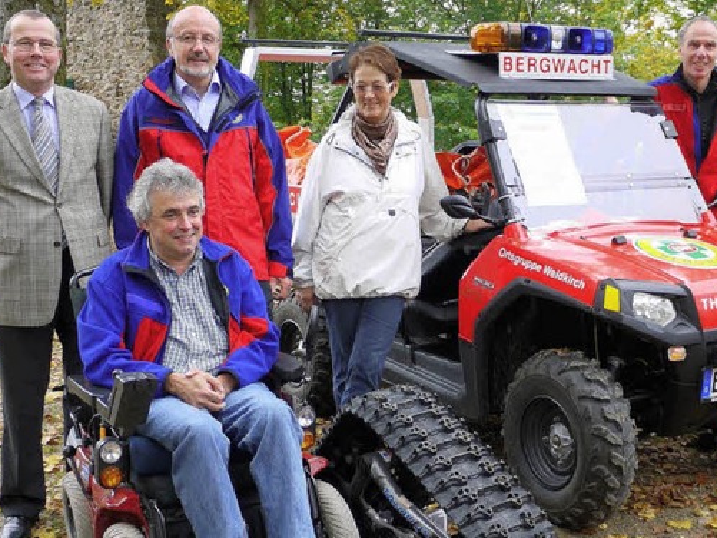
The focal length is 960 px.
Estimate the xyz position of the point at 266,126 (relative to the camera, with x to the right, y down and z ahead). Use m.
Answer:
(-0.40, -0.62, 4.17)

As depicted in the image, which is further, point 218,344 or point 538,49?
point 538,49

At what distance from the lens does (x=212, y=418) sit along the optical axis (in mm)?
3036

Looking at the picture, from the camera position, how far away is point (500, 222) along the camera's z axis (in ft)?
15.1

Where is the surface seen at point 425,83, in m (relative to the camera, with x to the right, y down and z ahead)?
(0.46, -1.28, 6.62)

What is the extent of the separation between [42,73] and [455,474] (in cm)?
242

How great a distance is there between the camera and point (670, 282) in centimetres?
398

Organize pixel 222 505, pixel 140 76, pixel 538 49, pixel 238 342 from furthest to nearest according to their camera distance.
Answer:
pixel 140 76
pixel 538 49
pixel 238 342
pixel 222 505

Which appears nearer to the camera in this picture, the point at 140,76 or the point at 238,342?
the point at 238,342

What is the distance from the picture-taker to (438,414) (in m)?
3.04

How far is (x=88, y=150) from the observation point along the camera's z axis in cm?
410

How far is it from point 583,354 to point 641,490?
1040 millimetres

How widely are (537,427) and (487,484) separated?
1633 millimetres

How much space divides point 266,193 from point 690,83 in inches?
113

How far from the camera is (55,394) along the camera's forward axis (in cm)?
695

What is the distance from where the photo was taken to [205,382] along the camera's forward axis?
3.14m

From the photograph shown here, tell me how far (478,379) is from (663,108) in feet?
7.13

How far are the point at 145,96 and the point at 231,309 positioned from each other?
112 centimetres

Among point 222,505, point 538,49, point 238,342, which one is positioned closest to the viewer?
point 222,505

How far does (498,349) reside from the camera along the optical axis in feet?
15.5

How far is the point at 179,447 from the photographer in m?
2.92

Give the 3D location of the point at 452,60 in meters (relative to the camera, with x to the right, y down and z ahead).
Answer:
(0.49, -1.08, 4.97)
